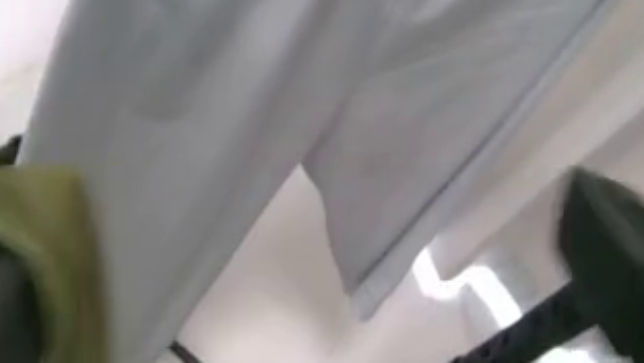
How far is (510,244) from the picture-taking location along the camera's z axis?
1.28m

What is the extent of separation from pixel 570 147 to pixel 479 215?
0.718 feet

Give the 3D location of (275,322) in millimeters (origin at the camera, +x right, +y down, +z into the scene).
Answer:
(-85, 243, 1148)

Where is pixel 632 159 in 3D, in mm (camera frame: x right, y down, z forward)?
(491, -35, 1109)

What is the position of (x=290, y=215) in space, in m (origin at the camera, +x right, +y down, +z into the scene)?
(-0.068, 0.064, 1.296)

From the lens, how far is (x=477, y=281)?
1.37 metres

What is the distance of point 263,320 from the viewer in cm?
114.1

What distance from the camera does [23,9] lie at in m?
1.33

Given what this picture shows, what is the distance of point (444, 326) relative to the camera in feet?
4.29

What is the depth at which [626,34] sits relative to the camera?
1.01 metres

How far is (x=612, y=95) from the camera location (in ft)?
3.47

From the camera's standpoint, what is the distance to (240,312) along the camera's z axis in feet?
3.72

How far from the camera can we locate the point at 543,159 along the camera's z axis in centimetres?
115.3
